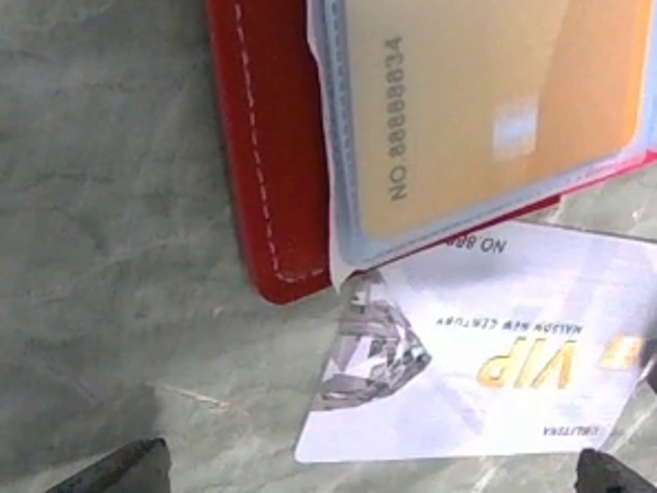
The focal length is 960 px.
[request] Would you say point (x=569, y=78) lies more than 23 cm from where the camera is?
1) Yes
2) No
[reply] 2) No
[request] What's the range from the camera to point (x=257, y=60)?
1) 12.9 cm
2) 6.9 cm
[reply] 1) 12.9 cm
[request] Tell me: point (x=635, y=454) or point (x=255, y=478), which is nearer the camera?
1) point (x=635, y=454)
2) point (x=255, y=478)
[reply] 2) point (x=255, y=478)
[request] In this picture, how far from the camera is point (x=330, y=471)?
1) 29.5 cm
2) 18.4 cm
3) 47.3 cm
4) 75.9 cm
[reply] 2) 18.4 cm
